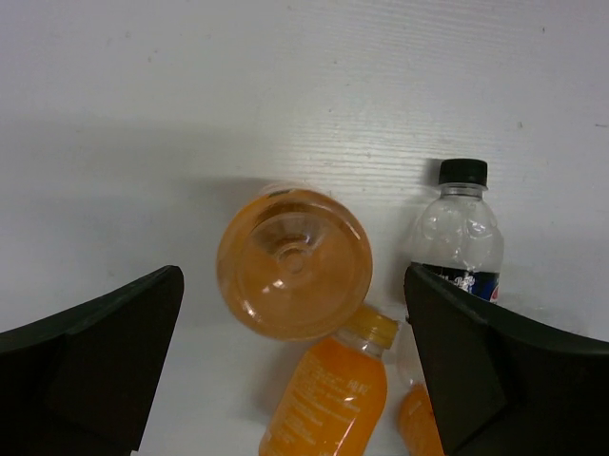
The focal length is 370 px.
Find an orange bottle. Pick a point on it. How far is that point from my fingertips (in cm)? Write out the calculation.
Where the fingertips would meet: pixel (292, 273), depth ~ 14.9 cm
Orange bottle: pixel (330, 408), depth ~ 21.8 cm
Forward = object depth - fingertip depth = 21.8 - 14.9 = 6.9 cm
Right of the fingertips ~ 2.0 cm
Down from the fingertips ~ 8.7 cm
Distance = sqrt(forward**2 + right**2 + down**2) = sqrt(6.9**2 + 2.0**2 + 8.7**2) = 11.3 cm
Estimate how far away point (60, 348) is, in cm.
7.7
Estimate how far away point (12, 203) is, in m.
0.237
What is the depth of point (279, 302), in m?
0.146
